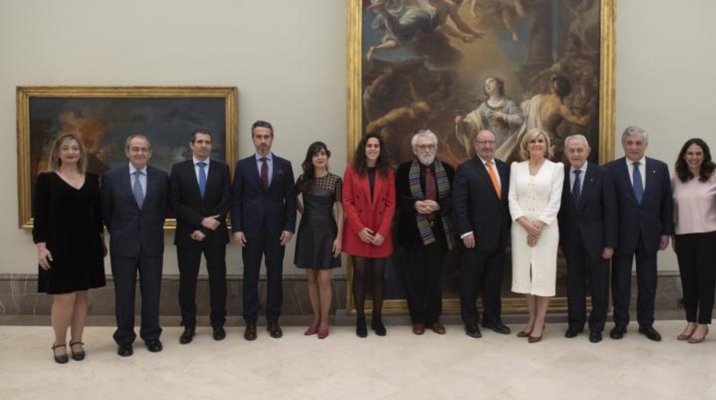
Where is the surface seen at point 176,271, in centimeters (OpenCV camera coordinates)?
(-217, 86, 647)

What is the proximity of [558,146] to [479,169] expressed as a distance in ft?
4.60

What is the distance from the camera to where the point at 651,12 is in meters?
6.42

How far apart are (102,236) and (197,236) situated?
853 millimetres

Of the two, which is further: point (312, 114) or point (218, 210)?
point (312, 114)

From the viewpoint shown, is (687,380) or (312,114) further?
(312,114)

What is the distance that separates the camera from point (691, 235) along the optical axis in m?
5.35

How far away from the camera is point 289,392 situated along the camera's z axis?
4.11 metres

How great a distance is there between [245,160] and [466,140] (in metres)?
2.54

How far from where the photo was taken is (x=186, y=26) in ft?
20.7

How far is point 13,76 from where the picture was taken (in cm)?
632

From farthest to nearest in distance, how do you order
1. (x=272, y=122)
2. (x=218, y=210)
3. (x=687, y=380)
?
1. (x=272, y=122)
2. (x=218, y=210)
3. (x=687, y=380)

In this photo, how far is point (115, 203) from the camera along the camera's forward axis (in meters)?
4.96

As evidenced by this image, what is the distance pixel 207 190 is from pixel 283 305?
186 centimetres

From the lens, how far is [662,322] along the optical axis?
607 cm

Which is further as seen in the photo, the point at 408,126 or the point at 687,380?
the point at 408,126

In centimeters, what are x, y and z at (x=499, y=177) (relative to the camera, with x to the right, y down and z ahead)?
(146, -23, 558)

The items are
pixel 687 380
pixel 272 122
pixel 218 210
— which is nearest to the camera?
pixel 687 380

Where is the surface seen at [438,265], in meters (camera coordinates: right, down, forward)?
(0.84, 0.68, 5.64)

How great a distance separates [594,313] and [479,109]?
8.31 ft

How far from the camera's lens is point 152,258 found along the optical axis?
5.11 m

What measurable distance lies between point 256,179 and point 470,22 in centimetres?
306

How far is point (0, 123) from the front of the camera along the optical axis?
6320 millimetres
